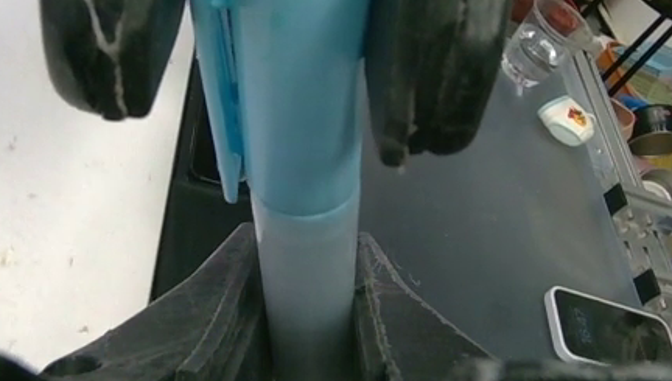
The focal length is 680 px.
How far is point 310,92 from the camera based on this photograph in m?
0.068

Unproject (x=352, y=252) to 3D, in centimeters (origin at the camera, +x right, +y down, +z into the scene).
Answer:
(0.2, 0.9, 9.7)

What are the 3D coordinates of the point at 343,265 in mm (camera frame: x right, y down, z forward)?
(1, 10, 96)

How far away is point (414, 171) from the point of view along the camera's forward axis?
0.679 meters

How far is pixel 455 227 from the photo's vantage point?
0.659 m

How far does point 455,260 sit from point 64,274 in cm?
34.4

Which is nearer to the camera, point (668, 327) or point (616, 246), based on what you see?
point (668, 327)

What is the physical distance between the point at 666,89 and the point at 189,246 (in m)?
2.342

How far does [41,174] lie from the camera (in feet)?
1.601

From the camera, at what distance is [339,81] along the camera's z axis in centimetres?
6.9

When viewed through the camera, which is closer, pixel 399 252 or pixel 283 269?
pixel 283 269

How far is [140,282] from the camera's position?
476 mm

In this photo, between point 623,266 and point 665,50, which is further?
point 665,50

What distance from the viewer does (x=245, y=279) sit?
0.108 meters

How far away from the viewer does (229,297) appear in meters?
0.100

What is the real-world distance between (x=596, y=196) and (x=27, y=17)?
64.2cm

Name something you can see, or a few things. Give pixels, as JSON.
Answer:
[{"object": "pale pen", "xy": [310, 325]}]

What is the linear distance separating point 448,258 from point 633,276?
10.12 inches
